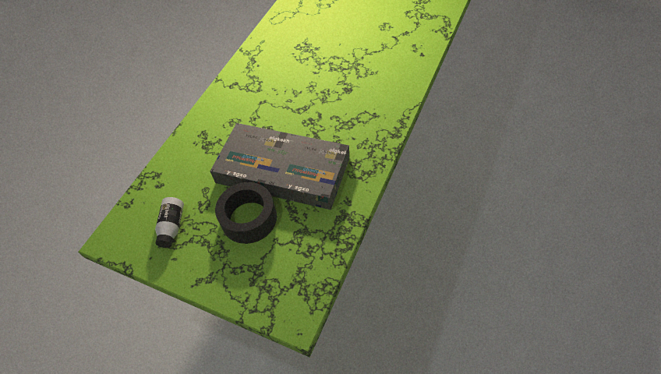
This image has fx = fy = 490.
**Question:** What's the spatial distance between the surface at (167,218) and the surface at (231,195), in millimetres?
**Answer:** 128

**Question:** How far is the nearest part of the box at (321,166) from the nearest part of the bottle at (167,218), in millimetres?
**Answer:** 79

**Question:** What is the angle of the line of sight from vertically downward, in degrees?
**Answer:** 35

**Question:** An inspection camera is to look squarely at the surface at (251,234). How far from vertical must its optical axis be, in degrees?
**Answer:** 90

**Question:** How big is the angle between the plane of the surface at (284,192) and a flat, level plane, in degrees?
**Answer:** 89

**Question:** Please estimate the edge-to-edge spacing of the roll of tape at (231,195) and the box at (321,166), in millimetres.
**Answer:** 6

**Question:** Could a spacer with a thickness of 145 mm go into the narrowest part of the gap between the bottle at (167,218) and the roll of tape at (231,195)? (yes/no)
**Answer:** no

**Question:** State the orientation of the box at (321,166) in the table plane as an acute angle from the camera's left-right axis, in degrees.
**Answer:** 17

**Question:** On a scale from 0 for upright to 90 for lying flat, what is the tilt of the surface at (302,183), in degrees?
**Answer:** 90

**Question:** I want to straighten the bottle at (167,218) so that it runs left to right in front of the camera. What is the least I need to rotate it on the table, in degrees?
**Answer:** 89

